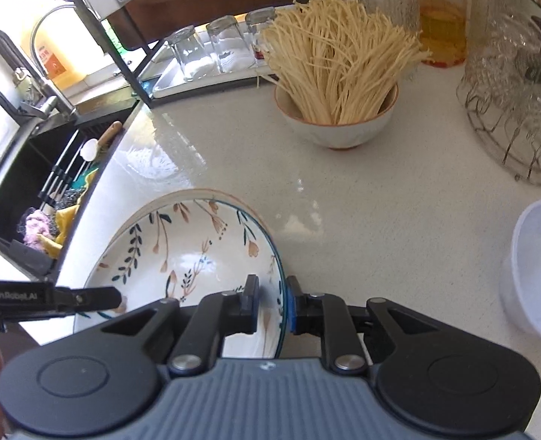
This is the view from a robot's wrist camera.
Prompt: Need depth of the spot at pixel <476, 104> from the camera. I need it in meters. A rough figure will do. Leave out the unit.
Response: 0.24

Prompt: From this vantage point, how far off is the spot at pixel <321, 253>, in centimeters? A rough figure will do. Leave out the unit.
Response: 23

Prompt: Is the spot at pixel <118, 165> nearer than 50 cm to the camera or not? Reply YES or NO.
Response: YES

